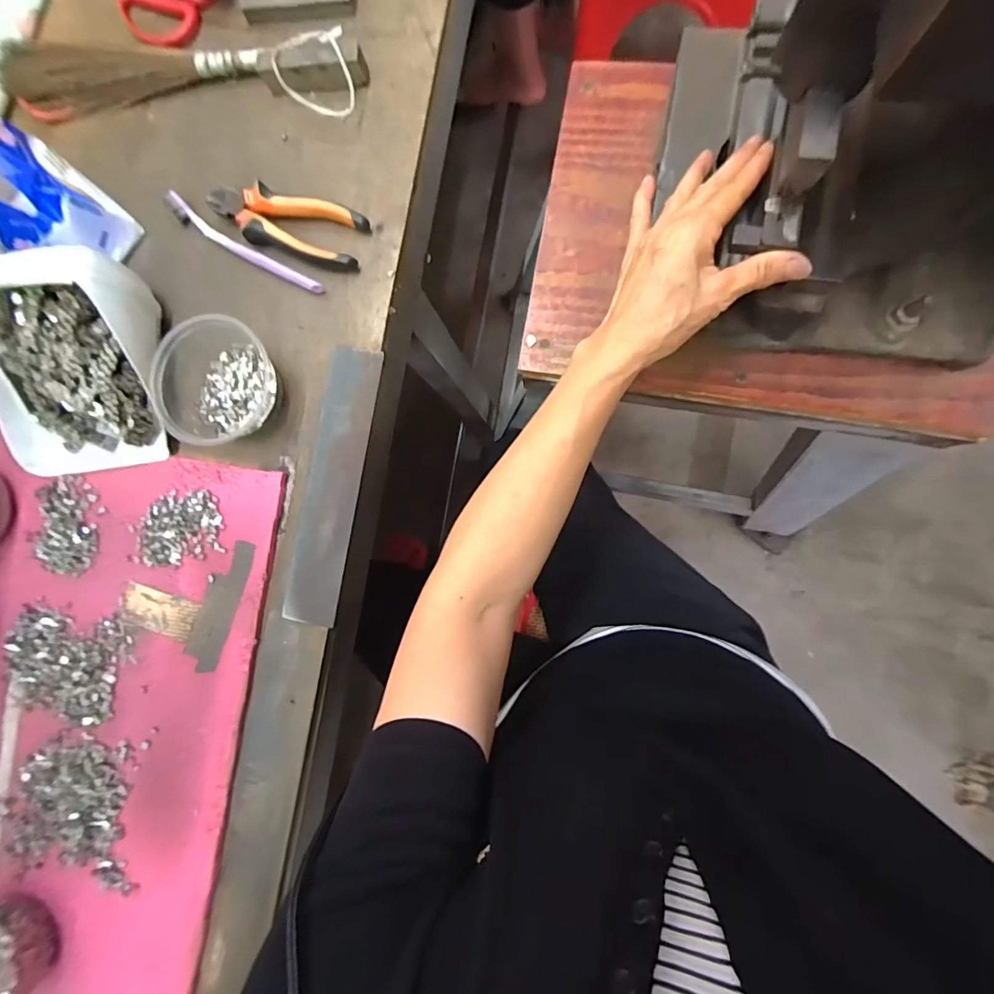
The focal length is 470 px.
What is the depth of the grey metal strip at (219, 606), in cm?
42.3
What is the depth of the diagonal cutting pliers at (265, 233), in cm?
43.1
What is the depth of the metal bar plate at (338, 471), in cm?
42.3
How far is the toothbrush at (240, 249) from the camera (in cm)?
43.9
